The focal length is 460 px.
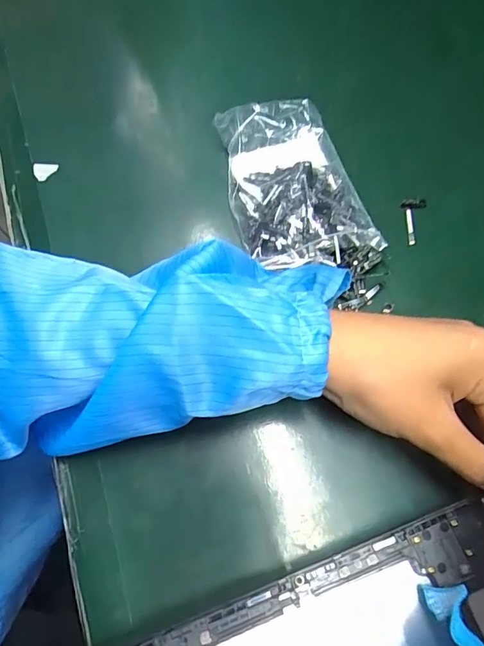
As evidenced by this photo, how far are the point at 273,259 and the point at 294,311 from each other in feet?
0.291

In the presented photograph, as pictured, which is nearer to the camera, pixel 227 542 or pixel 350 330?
pixel 350 330

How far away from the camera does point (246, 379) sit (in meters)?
0.216

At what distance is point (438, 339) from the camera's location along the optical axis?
219 millimetres

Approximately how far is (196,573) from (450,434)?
0.154m

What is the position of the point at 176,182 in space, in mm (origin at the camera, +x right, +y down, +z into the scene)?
(-151, -324, 1050)

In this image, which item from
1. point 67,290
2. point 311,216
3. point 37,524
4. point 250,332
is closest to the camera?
point 250,332

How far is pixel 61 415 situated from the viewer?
267 millimetres

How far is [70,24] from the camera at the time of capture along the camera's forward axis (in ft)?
2.155

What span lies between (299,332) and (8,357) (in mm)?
146

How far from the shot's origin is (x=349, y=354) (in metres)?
0.218

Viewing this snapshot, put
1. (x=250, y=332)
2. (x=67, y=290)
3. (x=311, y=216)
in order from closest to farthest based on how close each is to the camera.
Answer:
(x=250, y=332) < (x=67, y=290) < (x=311, y=216)

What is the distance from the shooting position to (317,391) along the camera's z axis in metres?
0.224

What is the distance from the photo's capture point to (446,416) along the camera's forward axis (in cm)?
21.8

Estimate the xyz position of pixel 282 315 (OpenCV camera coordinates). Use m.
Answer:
(0.019, -0.004, 0.217)

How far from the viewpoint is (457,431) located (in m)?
0.219

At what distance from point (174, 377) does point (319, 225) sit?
14.6 centimetres

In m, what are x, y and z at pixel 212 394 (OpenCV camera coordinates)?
(-0.014, 0.035, 0.225)

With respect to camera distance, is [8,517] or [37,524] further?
[37,524]

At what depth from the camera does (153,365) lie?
0.219m

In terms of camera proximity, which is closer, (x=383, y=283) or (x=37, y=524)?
(x=383, y=283)

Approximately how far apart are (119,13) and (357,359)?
0.736 meters

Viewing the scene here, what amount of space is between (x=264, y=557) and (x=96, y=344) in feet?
0.489
